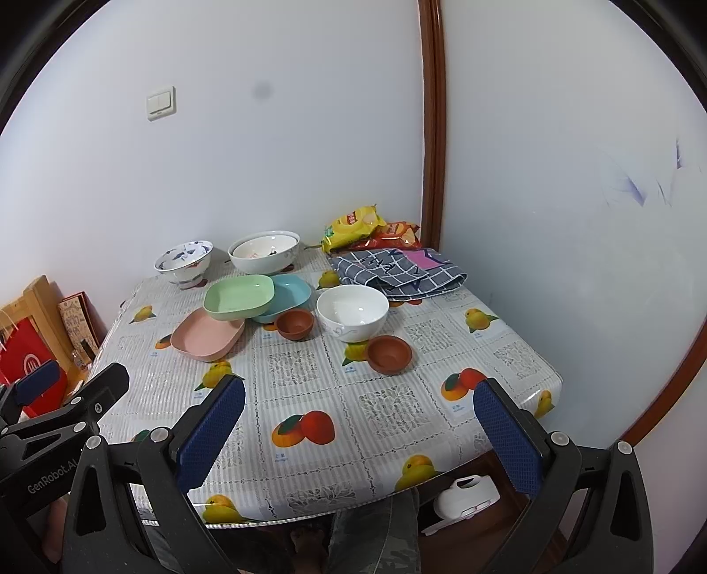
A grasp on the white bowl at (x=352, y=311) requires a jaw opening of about 11.6 centimeters.
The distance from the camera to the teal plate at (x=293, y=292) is 58.8 centimeters.
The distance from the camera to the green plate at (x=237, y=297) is 52.9 centimeters.
